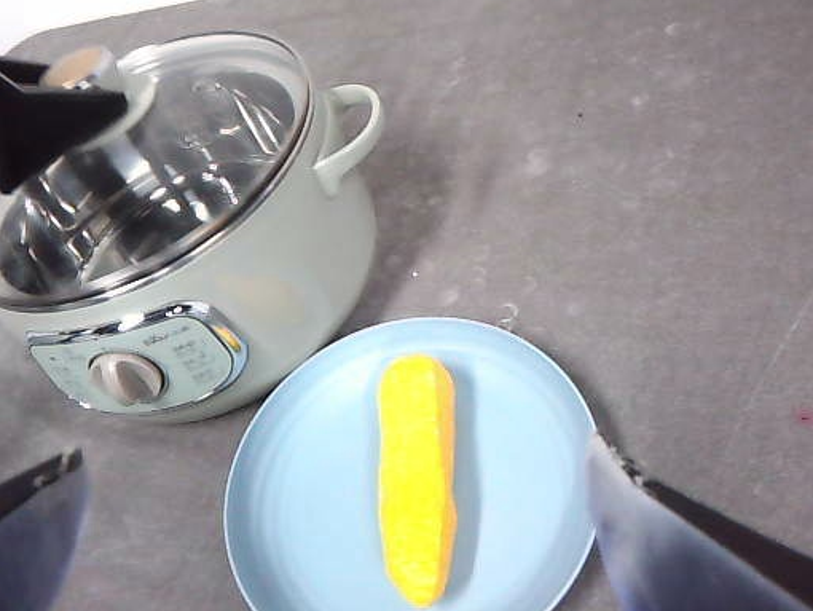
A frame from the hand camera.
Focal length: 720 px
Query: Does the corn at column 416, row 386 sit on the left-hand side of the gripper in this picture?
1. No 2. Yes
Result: 1
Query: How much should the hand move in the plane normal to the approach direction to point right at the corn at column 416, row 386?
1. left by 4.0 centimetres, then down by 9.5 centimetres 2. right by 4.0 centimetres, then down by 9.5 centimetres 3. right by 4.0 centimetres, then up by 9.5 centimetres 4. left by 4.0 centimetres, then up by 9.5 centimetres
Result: 2
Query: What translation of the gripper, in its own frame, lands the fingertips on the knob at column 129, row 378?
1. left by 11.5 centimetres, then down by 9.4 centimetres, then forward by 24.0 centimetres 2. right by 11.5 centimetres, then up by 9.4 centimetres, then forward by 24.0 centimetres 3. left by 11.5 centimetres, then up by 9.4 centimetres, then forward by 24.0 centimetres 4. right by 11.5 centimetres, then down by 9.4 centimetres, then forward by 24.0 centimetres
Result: 1
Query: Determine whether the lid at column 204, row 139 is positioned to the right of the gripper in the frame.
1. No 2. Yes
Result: 1
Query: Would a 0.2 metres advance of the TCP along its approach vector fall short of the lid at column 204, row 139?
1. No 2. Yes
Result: 2
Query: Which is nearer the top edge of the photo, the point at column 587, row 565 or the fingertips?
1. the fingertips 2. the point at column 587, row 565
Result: 1
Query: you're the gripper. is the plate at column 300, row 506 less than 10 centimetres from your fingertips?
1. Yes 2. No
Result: 2
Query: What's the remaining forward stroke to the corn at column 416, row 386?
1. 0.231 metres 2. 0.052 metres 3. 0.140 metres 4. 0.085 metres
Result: 1
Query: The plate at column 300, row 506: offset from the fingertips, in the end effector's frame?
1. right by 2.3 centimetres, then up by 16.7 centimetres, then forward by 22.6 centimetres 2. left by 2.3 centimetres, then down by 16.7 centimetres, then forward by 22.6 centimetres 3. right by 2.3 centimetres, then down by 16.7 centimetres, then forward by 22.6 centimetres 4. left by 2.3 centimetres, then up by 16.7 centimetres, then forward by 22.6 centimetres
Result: 2
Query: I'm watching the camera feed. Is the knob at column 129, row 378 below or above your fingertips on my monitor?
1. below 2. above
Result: 2
